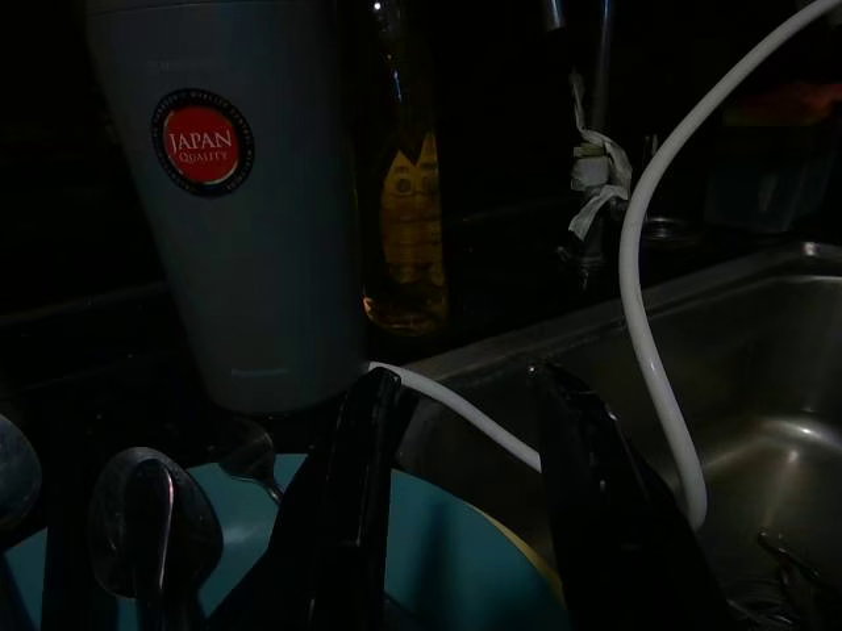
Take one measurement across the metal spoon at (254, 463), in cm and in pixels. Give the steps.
Actual size ≈ 2.2 cm
Edge pixels: (245, 480), (270, 436)
Size in pixels = √((270 − 245)² + (480 − 436)²) = 51 px
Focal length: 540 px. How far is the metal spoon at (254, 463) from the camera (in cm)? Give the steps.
Distance = focal length × actual size ÷ size in pixels = 540 × 2.2 ÷ 51 = 23.3 cm
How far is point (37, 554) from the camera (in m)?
0.195
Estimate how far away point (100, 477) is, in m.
0.220
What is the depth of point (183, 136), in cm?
24.6
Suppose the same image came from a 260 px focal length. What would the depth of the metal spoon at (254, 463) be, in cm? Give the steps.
Distance = focal length × actual size ÷ size in pixels = 260 × 2.2 ÷ 51 = 11.2 cm
